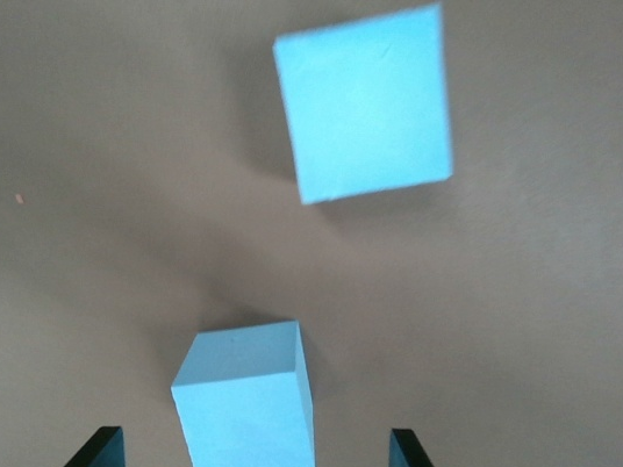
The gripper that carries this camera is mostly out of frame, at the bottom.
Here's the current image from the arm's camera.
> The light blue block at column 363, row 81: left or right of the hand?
right
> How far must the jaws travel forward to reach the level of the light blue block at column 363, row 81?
0.014 m
